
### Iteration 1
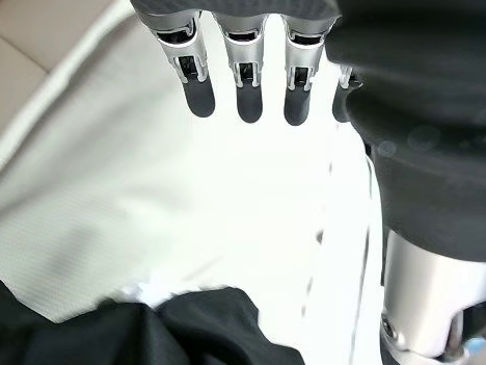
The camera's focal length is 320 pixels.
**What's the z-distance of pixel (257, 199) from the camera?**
Roughly 44 cm from the viewpoint.

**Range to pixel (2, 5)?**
Maybe 41 cm.

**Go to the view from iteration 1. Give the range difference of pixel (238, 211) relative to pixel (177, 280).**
9 cm more distance.


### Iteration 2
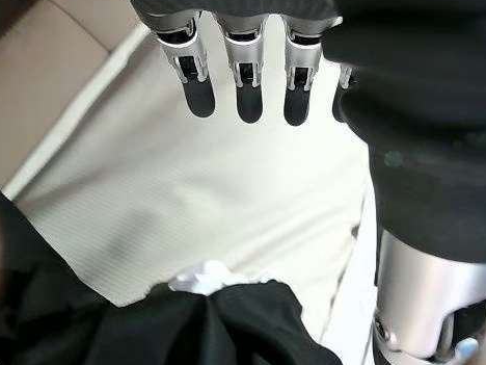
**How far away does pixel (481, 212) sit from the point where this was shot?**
Around 5 cm.

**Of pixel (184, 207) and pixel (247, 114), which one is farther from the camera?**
Pixel (184, 207) is deeper.

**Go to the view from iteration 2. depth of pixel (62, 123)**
Pixel (62, 123) sits about 39 cm away.


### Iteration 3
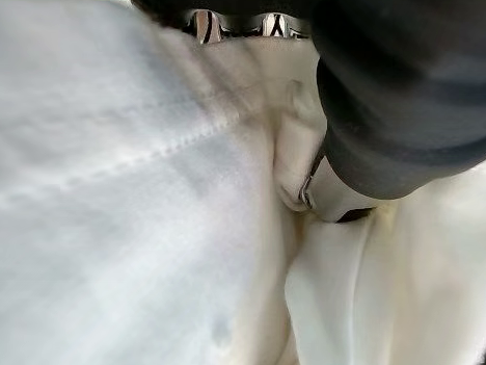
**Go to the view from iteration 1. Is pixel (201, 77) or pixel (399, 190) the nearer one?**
Pixel (399, 190) is nearer the lens.

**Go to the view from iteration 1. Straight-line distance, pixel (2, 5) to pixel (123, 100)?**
My estimate is 19 cm.

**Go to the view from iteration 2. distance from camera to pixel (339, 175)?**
50 cm.

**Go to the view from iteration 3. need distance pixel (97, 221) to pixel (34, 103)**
3 cm

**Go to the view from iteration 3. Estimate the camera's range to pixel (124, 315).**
9 cm or so.

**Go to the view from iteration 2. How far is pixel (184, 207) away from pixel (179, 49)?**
They're about 21 cm apart.

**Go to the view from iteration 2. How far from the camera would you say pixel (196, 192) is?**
Somewhere near 34 cm.

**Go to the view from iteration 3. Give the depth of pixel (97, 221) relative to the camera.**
That's 9 cm.

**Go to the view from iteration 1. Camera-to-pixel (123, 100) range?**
I'd say 39 cm.

